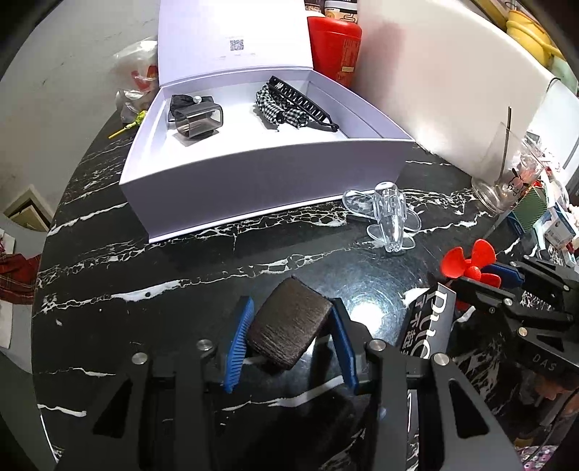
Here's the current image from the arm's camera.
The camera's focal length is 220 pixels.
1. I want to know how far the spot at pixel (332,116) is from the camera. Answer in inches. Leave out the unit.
9.9
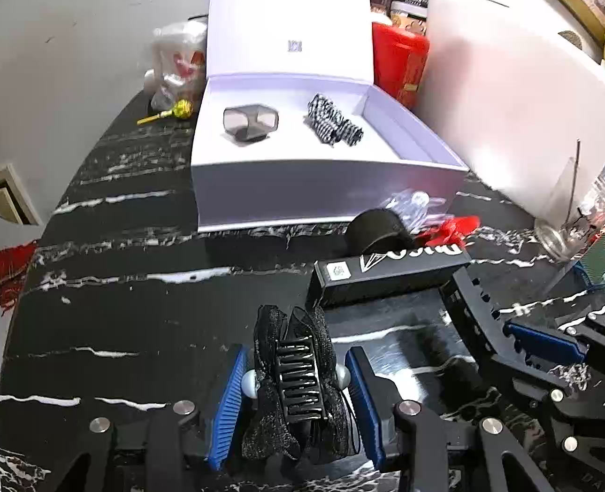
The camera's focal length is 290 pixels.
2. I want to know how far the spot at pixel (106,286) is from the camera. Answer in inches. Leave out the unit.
6.5
